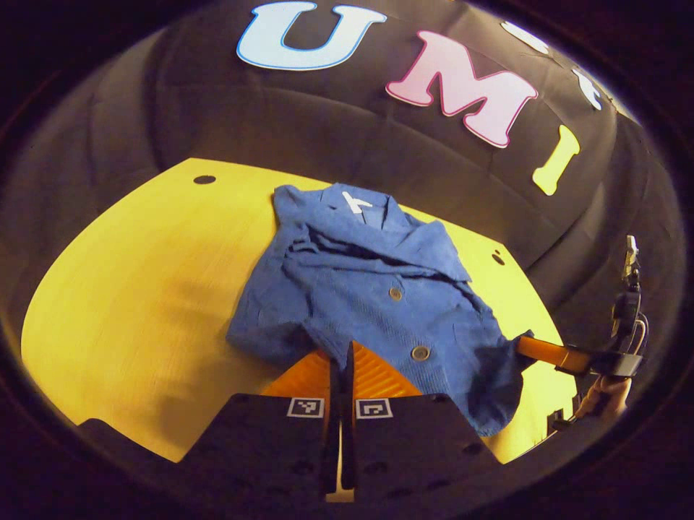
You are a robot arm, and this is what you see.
Prompt: Estimate the true distance between the surface at [414, 133] and the surface at [203, 361]. In millimetres, please.
Response: 635

Prompt: Report the depth value at the surface at [255, 175]. In millimetres, please.
Response: 520

Prompt: I wonder if the surface at [240, 355] is further away from the camera than the surface at [182, 231]. (yes/no)
Response: no

Prompt: Looking at this photo, is the surface at [455, 186] or the surface at [203, 361] farther from where the picture was taken?
Response: surface at [455, 186]

Prompt: Estimate depth: the surface at [414, 133]. In millimetres, please.
Response: 479

Prompt: Distance of the surface at [170, 172] from the lens in millimetres?
Response: 407

